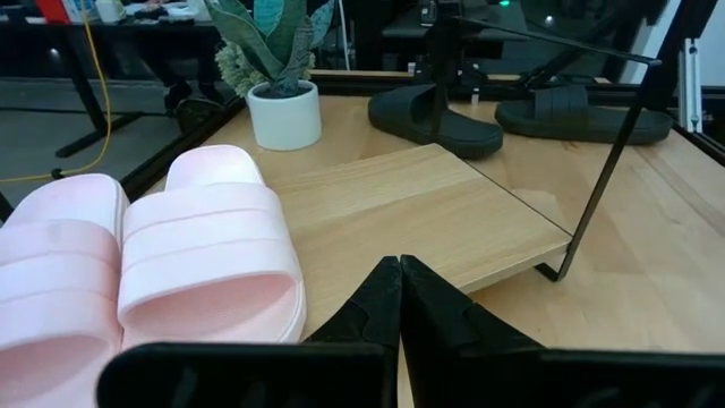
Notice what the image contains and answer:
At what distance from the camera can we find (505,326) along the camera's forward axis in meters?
0.064

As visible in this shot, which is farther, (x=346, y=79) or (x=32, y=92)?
(x=32, y=92)

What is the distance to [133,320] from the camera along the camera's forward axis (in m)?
0.195

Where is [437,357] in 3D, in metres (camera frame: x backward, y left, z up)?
(-0.067, -0.013, -0.027)

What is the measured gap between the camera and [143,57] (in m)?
2.212

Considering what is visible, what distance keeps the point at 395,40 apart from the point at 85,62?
105.84 inches

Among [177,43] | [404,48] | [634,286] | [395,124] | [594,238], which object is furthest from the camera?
[177,43]

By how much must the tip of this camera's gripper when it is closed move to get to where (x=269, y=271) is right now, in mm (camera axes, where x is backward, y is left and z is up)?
(-99, 65, -17)

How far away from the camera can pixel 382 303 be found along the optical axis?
73mm

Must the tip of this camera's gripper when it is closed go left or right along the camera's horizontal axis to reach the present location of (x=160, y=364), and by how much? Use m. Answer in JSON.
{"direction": "left", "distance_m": 0.030}

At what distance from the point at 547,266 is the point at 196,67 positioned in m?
2.544

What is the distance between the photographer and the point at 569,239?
0.948 feet

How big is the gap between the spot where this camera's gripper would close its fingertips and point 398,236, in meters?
0.189

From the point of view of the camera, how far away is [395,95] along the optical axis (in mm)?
562

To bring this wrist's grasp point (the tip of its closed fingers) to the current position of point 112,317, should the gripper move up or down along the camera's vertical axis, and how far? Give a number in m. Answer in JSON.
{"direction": "down", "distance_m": 0.039}

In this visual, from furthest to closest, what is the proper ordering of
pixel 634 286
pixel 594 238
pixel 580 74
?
pixel 580 74 > pixel 594 238 > pixel 634 286

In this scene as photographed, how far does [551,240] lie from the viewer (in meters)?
0.289

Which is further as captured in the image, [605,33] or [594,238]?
[605,33]

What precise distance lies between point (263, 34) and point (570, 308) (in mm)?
432

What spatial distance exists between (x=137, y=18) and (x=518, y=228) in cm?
245.1

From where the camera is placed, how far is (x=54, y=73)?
3420mm

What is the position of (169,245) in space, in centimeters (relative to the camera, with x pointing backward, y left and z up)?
(-20.8, 11.2, -2.1)

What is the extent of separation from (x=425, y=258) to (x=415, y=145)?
28.9cm

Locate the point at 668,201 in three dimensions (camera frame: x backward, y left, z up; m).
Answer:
(-0.410, -0.342, 0.007)

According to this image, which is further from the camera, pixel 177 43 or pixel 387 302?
pixel 177 43

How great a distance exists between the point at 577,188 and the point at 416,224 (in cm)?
24.4

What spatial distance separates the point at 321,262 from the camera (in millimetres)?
275
